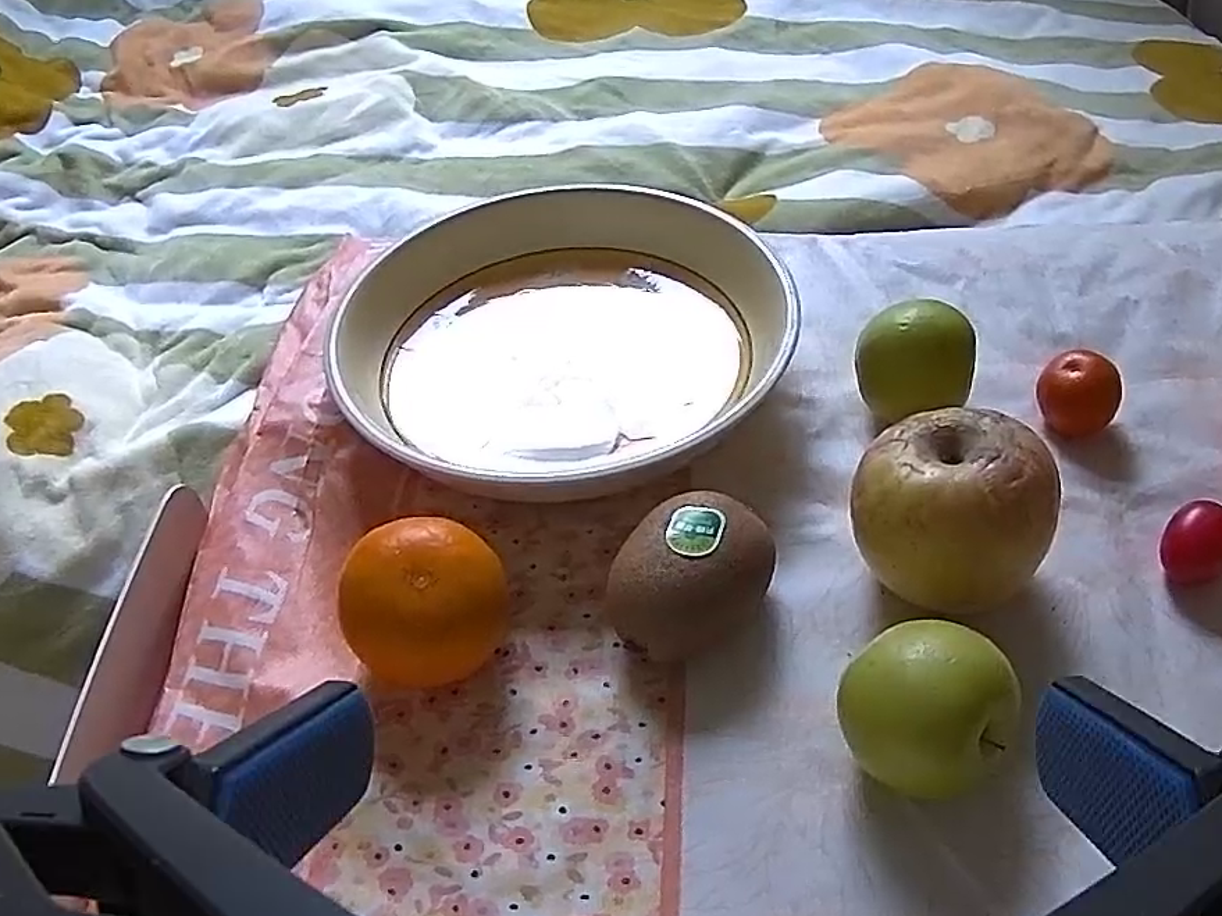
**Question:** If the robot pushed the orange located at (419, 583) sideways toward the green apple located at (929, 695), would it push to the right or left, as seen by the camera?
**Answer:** right

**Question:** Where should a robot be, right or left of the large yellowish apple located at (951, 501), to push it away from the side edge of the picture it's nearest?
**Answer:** right

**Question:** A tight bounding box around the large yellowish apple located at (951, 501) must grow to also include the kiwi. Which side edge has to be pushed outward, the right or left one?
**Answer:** left

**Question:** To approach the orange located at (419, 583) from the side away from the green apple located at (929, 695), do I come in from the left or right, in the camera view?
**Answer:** left

